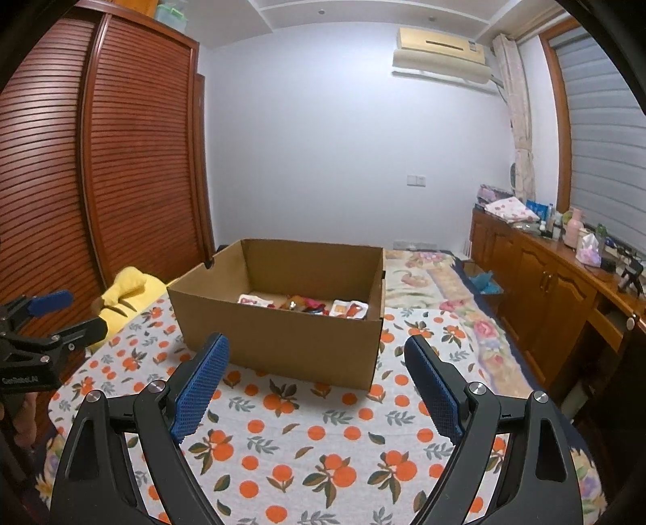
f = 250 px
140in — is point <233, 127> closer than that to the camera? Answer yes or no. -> Yes.
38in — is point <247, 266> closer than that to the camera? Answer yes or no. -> Yes.
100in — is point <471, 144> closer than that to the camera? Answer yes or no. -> Yes.
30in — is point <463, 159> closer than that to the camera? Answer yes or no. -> No.
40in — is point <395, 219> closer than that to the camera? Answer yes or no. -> No.
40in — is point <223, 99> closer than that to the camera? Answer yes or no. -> No.
